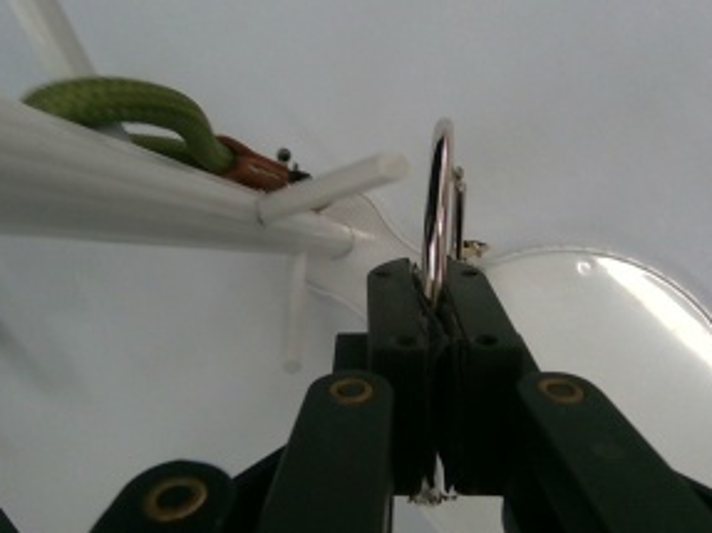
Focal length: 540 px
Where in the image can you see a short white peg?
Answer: (x=336, y=187)
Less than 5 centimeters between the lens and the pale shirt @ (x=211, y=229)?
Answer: I'd need a view that shows the pale shirt, and this one doesn't.
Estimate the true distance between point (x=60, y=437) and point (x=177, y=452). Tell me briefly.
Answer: 7.8 centimeters or so.
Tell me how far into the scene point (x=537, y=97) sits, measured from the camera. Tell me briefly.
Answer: Close to 27.0 centimeters.
